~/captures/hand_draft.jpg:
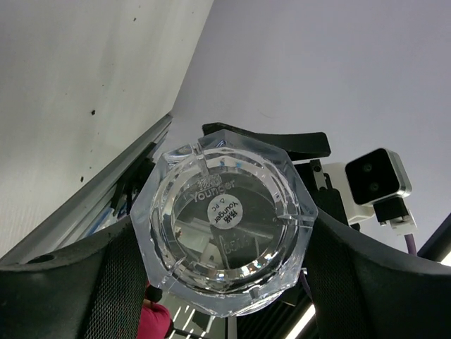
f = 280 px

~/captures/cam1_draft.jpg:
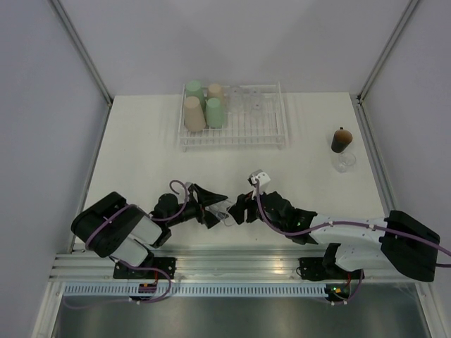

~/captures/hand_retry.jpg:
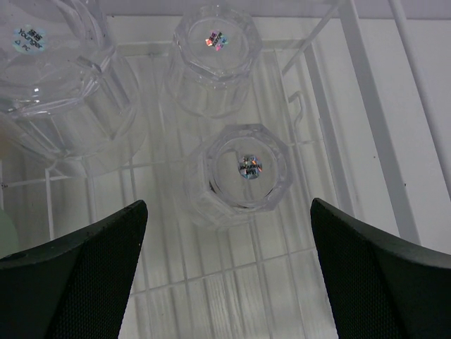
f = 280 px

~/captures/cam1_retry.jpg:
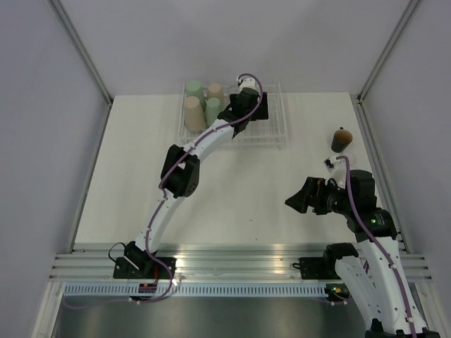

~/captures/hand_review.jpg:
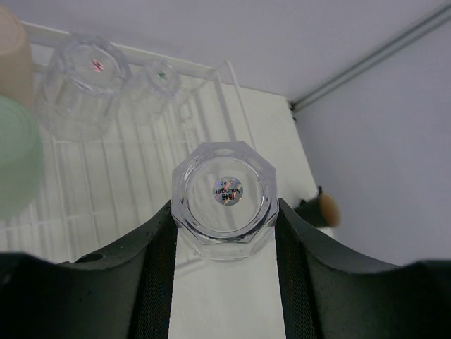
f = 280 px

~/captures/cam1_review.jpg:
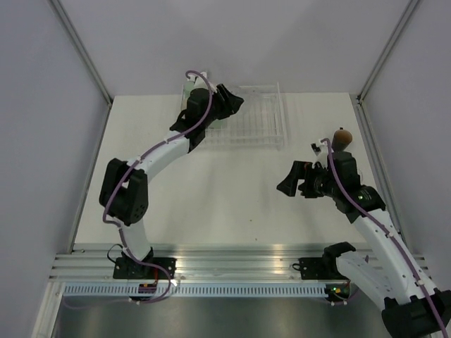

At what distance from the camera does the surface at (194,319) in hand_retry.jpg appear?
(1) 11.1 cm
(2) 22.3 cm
2
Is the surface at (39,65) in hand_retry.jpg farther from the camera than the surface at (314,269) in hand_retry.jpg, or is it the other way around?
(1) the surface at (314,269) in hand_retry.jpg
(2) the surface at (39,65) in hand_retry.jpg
1
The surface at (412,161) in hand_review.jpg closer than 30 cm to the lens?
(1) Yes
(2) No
2
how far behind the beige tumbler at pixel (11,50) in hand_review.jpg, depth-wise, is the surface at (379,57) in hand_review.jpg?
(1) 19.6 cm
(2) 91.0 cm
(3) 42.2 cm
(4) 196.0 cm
3
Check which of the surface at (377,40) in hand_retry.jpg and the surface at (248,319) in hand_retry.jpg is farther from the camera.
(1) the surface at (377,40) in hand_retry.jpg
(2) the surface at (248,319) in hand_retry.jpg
1
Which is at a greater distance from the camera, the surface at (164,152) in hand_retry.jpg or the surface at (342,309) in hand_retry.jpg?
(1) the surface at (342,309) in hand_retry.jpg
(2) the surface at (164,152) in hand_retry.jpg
2
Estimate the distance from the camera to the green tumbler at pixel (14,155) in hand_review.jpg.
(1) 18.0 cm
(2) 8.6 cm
1
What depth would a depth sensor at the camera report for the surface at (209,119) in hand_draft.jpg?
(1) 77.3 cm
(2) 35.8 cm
1
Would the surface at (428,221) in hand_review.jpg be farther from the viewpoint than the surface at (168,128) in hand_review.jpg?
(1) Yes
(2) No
1
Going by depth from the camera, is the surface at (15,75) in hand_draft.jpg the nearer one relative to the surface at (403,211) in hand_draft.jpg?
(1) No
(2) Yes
2
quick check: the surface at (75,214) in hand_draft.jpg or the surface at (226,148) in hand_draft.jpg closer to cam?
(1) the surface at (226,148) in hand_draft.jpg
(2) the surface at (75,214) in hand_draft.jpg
1
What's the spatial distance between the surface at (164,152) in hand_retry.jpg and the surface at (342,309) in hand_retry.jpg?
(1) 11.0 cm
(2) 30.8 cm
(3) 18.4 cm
3
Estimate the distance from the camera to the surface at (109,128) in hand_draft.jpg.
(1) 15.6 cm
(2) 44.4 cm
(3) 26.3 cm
3
